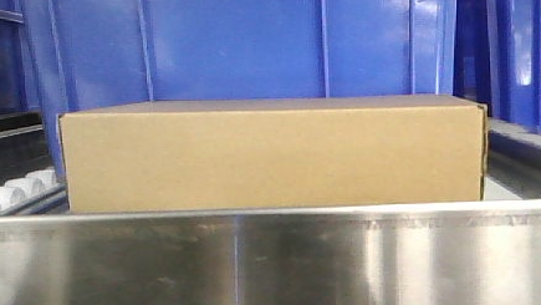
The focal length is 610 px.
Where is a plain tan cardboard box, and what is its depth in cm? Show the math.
Pixel: (275, 153)
Opposite edges: (63, 159), (486, 146)
Size in the image = √((486 − 63)² + (159 − 146)²) = 423 px
True size ≈ 23.0 cm
Depth = focal length × true size ÷ size in the image = 610 × 23.0 ÷ 423 = 33.2 cm
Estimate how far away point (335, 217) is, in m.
0.245
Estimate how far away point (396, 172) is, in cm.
33.4
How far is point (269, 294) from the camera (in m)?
0.249
